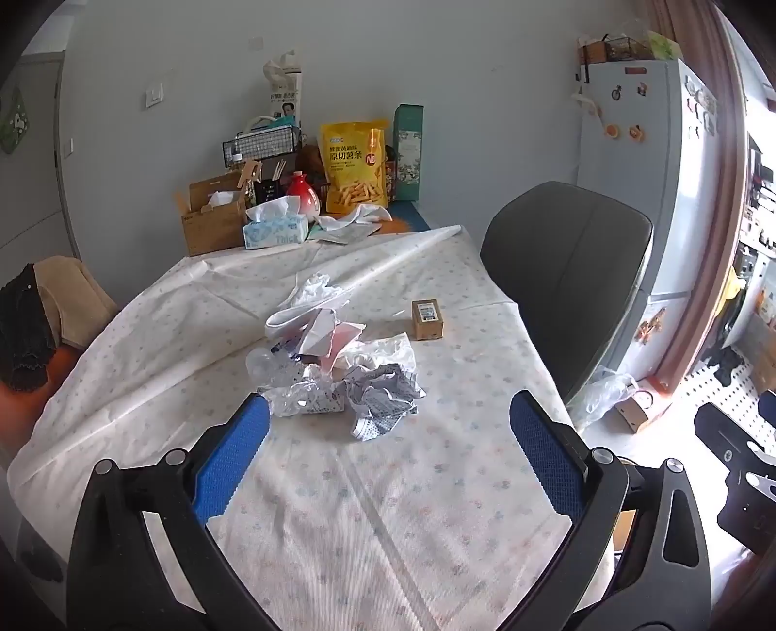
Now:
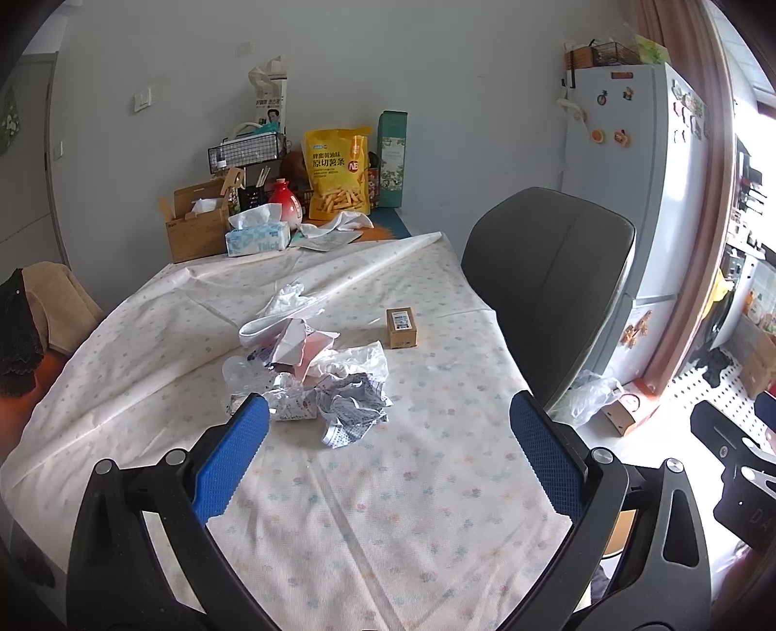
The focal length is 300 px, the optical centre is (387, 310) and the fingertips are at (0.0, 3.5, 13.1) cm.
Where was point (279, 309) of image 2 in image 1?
[304, 300]
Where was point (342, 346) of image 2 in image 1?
[368, 338]
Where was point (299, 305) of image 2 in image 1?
[325, 295]
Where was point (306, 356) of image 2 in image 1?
[334, 347]
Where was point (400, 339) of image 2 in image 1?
[427, 330]
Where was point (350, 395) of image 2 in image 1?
[383, 386]
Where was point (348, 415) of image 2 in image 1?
[378, 407]
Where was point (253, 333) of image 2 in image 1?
[279, 324]
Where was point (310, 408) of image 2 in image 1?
[339, 401]
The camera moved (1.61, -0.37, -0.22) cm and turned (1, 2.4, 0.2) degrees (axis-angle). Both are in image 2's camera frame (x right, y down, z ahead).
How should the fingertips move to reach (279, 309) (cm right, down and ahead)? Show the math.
In image 1: (304, 300)
Lens distortion: too large to triangulate
Depth ≈ 29.3 cm
Right of the camera ≈ -11.1 cm
Down from the camera ≈ -0.2 cm
From the fingertips = (right, down, depth) - fingertips = (-11.1, -0.2, 29.3) - (0.0, 3.5, 13.1) = (-11.1, -3.7, 16.2) cm
Would closing now pinch that exact spot? no
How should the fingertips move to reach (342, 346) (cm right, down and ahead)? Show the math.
In image 1: (368, 338)
Lens distortion: too large to triangulate
Depth ≈ 35.8 cm
Right of the camera = (x - centre x) × depth / focal length = (342 - 387) × 35.8 / 300 = -5.4 cm
Down from the camera = (y - centre y) × depth / focal length = (346 - 310) × 35.8 / 300 = 4.3 cm
From the fingertips = (right, down, depth) - fingertips = (-5.4, 4.3, 35.8) - (0.0, 3.5, 13.1) = (-5.4, 0.8, 22.7) cm
Would closing now pinch that exact spot? no
